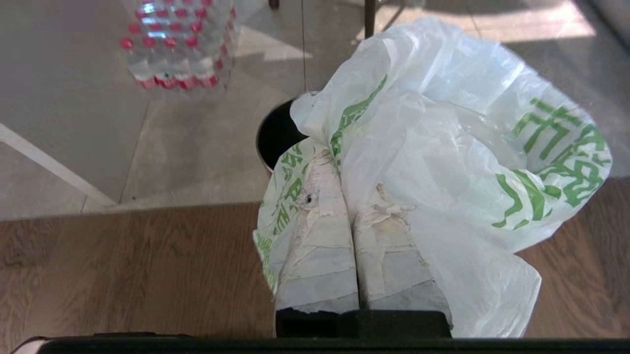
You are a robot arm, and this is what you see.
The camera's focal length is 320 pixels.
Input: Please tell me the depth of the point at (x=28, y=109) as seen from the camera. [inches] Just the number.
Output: 23.7
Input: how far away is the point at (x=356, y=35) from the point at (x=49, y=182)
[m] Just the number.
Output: 1.062
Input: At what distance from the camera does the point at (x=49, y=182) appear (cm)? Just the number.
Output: 89.6
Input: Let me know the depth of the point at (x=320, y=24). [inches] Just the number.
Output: 45.8
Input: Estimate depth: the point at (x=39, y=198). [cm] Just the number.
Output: 87.0
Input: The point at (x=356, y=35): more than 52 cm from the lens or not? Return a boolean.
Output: true
